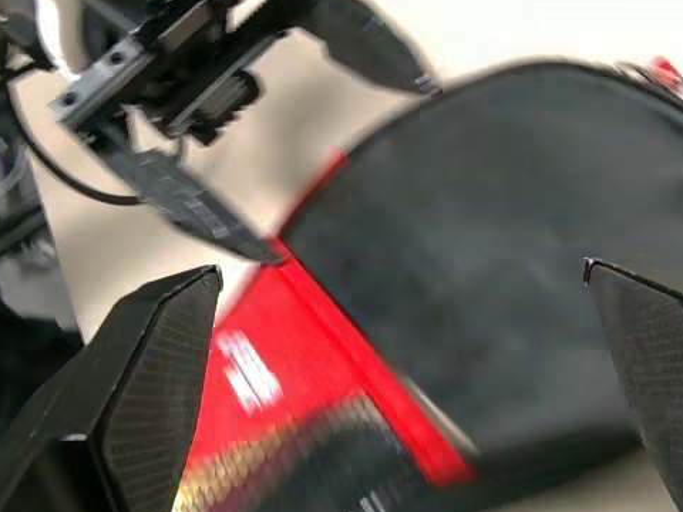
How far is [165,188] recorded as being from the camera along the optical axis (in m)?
0.171

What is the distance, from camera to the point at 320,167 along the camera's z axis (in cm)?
29.6

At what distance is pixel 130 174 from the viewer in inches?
7.12

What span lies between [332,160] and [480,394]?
15.2cm

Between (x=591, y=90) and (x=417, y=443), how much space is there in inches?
6.55

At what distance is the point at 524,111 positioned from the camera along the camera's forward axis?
24.8 centimetres

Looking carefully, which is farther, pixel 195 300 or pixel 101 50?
pixel 101 50

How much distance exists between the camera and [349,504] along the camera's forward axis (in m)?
0.182

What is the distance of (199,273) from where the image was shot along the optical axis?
0.312 feet

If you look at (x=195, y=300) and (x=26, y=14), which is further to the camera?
(x=26, y=14)

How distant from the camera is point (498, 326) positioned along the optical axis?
20.4cm

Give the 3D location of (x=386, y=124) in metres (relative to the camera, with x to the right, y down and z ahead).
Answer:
(0.022, -0.065, 0.273)

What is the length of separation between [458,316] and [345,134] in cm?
13.1

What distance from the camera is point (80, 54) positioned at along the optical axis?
202 mm

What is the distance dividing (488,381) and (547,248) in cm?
5.7

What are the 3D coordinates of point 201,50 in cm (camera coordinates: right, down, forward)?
(-5.1, -7.5, 20.0)

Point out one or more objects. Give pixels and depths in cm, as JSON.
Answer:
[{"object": "case", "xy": [535, 238], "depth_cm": 21.6}]

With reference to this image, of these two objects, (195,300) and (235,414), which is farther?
(235,414)
